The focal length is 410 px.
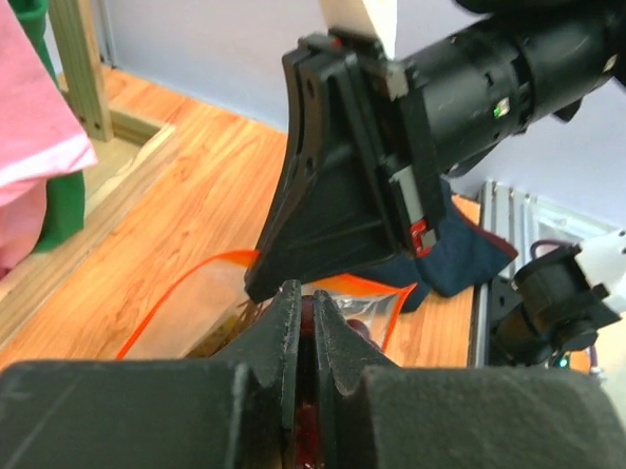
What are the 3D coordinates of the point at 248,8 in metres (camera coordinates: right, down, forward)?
(-0.097, -0.339, 0.620)

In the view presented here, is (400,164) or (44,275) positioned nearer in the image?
(400,164)

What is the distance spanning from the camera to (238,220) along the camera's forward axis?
0.541 metres

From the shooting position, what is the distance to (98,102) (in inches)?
20.98

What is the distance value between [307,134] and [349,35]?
4.3cm

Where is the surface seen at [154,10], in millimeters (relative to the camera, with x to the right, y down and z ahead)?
(-259, -367, 672)

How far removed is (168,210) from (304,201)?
1.274 feet

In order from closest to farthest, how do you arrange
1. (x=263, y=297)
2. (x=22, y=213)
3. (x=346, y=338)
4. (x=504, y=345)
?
(x=346, y=338)
(x=263, y=297)
(x=22, y=213)
(x=504, y=345)

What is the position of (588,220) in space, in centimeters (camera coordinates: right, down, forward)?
(46.4, -2.3, 69.2)

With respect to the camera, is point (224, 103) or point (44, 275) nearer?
point (44, 275)

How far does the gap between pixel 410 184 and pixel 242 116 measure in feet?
1.853

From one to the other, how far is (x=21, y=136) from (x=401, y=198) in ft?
0.726

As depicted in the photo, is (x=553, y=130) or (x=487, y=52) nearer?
(x=487, y=52)

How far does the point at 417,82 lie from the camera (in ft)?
0.487

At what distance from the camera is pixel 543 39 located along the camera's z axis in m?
0.178

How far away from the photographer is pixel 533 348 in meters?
0.441

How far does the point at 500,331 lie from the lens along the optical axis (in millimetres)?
481

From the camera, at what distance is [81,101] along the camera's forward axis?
54.0 cm

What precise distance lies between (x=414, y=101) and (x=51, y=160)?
0.226m

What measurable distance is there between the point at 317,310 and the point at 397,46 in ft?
1.849

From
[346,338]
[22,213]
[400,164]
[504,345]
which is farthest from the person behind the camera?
[504,345]

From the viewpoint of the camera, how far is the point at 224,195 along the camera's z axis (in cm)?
56.7

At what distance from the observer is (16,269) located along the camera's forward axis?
0.377m
